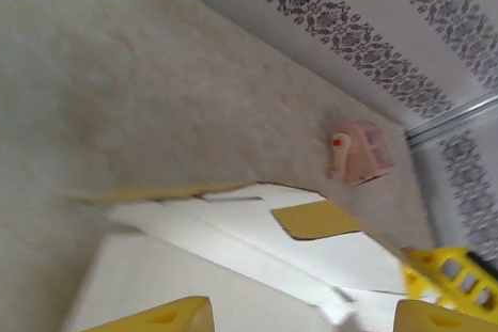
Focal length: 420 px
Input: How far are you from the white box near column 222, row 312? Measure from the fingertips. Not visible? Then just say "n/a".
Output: That's about 287 millimeters.
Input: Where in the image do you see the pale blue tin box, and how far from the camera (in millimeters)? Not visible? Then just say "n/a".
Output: n/a
